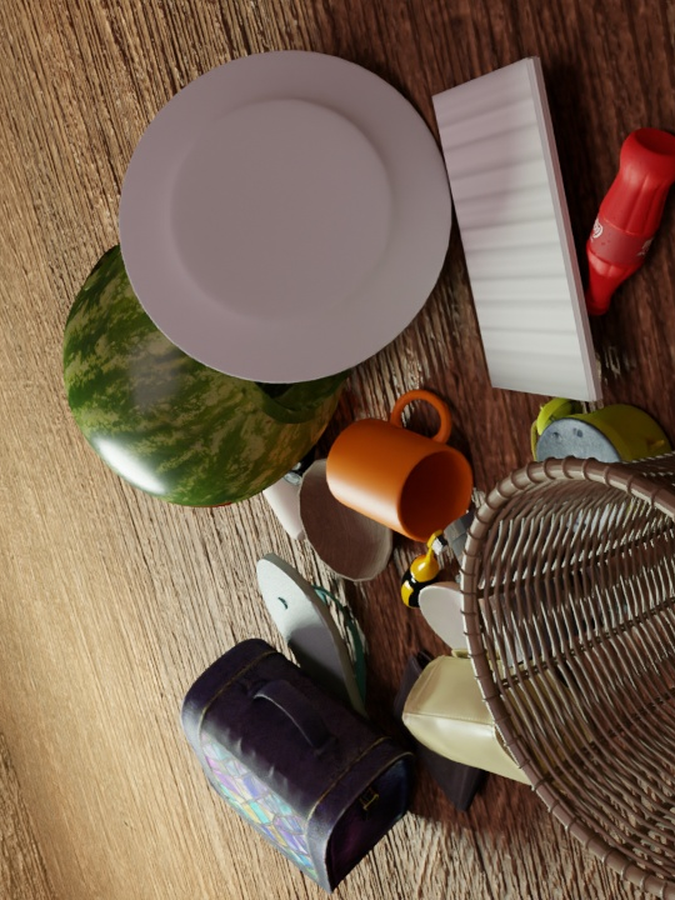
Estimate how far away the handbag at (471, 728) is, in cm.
90.4
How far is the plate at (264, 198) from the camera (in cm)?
81.9
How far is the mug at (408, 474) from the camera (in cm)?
92.0
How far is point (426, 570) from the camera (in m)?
0.919
